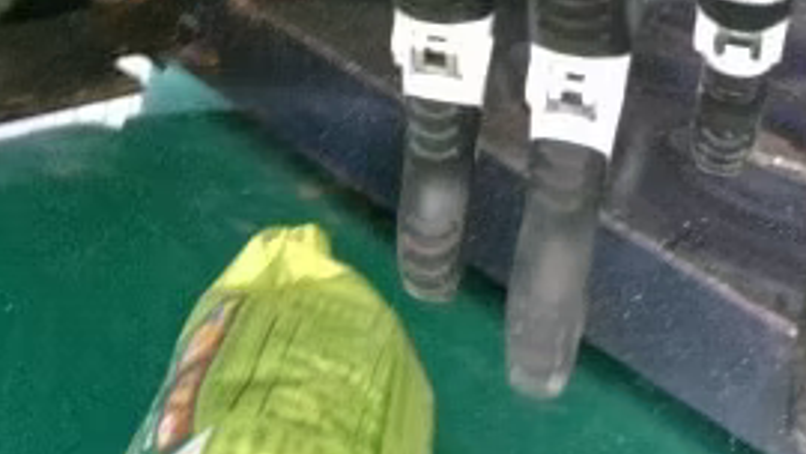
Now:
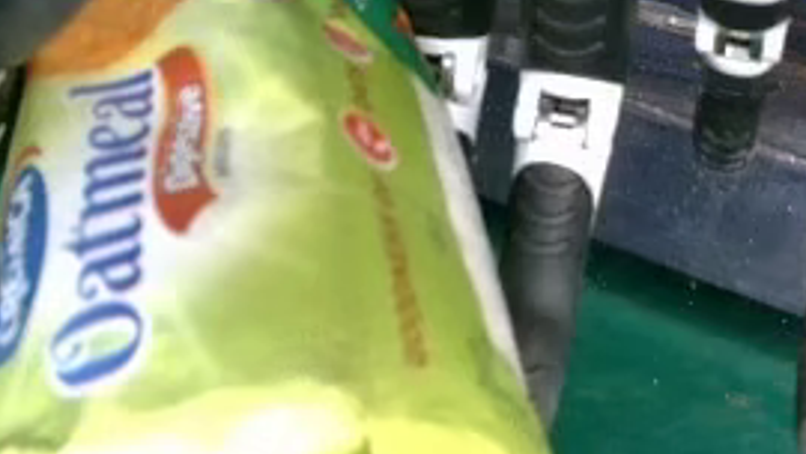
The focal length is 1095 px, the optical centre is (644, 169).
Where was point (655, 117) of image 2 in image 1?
[723, 295]
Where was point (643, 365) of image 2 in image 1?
out of view
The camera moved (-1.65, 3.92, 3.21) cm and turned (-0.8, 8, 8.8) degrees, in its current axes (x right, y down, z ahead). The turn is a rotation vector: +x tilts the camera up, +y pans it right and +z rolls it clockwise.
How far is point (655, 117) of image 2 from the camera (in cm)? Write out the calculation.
Match in image 1: (723, 295)
Lens distortion: small
Corrected for the turn = (723, 295) rotated by (0.8, -8, -8.8) degrees = (588, 278)
Disparity in y = 278 - 117 = 161 px
Pixels from centre = 278 - 169 = 109 px
Depth = (focal length · move down - pixels from centre · move ahead) / disparity = (1095 · 3.92 - 109 · 3.21) / 161 = (4292.4 - 349.89) / 161 = 3942.51 / 161 = 24.5 cm
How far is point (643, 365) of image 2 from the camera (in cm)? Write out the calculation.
Match in image 1: out of view, so can't triangulate
Depth ≈ 22.9 cm
